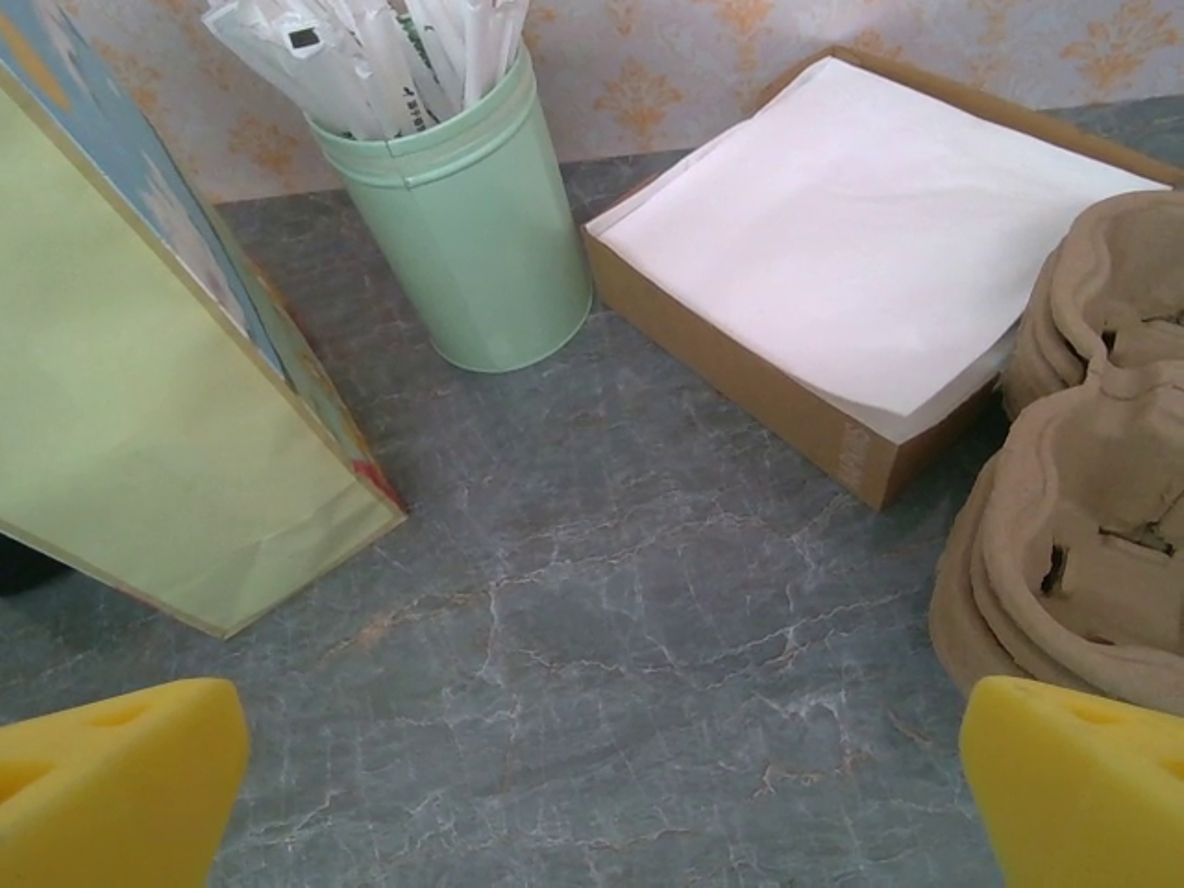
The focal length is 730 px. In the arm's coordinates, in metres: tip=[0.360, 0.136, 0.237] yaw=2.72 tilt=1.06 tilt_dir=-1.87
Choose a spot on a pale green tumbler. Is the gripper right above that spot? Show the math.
Pale green tumbler: at (463, 202)
Going straight down, the gripper lands at: (723, 851)
Error right in the image: about -0.083 m
Error up in the image: about 0.246 m
Image right, in the arm's axes = (cos(yaw), sin(yaw)) = (cos(2.72), sin(2.72)) = (-0.912, 0.409)
Image up, in the arm's axes = (-sin(yaw), cos(yaw)) = (-0.409, -0.912)
Move = error right * image right + error up * image up = -0.083 * (-0.912, 0.409) + 0.246 * (-0.409, -0.912) = (-0.025, -0.258) m
New position = tip + move = (0.360, 0.136) + (-0.025, -0.258) = (0.335, -0.122) m
Length of the move = sqrt((-0.025)^2 + (-0.258)^2) = 0.259 m
Lined up (within 0.02 m)? 0.259 >= 0.02, so no
